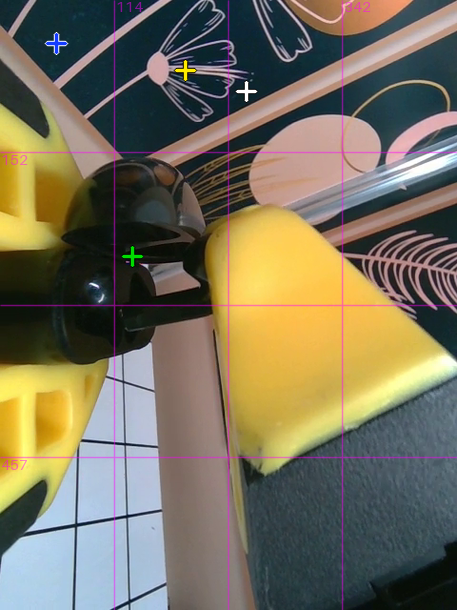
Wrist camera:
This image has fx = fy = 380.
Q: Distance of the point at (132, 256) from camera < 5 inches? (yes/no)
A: Yes.
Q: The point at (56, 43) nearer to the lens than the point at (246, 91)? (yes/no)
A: Yes.
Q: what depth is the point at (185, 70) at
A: 20.6 inches.
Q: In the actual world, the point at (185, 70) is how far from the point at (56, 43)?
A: 6.5 inches.
